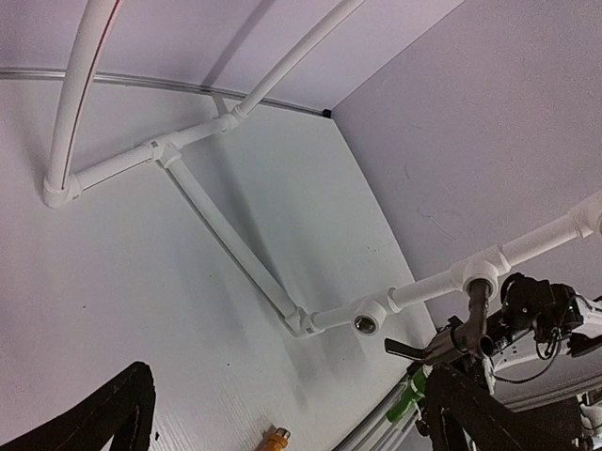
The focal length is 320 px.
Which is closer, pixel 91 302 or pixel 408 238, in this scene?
pixel 91 302

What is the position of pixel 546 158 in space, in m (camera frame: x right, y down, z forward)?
(0.607, -0.146, 0.590)

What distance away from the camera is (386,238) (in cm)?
82.2

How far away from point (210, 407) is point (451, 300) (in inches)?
27.17

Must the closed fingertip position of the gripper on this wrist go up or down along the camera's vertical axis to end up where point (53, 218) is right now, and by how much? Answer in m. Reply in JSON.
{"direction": "up", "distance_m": 0.053}

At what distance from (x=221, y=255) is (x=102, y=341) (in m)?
0.219

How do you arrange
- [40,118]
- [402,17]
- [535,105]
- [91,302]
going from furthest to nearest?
1. [402,17]
2. [535,105]
3. [40,118]
4. [91,302]

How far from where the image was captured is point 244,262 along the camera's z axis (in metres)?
0.475

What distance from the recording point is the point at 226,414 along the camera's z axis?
35.5 cm

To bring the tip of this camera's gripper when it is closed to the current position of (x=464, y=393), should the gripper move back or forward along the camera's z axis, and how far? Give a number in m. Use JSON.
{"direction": "back", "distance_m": 0.022}

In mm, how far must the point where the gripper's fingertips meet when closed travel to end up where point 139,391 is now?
49

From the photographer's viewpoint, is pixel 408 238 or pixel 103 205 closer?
pixel 103 205

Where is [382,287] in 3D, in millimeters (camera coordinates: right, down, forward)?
(206, 157, 706)

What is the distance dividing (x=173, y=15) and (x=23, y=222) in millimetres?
403

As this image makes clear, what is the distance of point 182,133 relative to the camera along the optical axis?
1.607ft

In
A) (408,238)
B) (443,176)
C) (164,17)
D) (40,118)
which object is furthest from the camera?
(408,238)

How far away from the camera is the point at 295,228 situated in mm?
610

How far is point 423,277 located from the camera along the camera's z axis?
2.768 feet

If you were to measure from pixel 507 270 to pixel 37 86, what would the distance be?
69.4 cm

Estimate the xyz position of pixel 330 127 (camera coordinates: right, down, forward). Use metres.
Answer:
(0.112, -0.272, 0.915)

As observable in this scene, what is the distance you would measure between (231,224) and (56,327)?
0.309 m

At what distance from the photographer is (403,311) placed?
2.363ft

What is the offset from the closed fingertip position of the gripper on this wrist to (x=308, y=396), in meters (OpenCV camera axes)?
(0.023, 0.223, 0.351)

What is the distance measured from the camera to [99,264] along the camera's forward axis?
34.4 cm

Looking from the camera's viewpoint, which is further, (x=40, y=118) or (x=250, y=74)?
(x=250, y=74)

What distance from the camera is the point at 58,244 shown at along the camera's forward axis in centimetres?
31.8

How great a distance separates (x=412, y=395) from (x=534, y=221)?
576 mm
